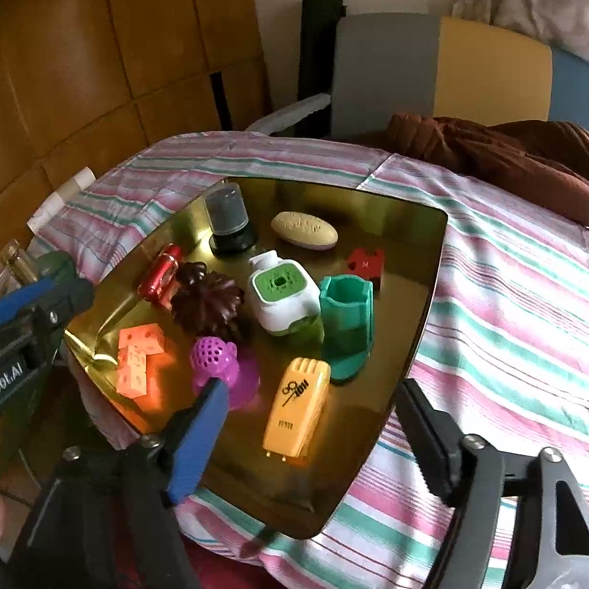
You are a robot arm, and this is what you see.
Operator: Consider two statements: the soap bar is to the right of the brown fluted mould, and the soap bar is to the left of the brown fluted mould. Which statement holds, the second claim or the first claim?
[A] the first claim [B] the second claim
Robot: A
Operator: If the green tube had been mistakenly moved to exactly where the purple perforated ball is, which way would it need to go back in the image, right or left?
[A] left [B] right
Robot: B
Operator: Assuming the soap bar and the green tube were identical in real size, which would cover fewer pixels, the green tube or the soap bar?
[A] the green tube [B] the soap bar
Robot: B
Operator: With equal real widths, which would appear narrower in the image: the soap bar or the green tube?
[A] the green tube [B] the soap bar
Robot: B
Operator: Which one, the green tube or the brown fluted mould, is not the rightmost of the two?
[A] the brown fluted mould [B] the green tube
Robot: A
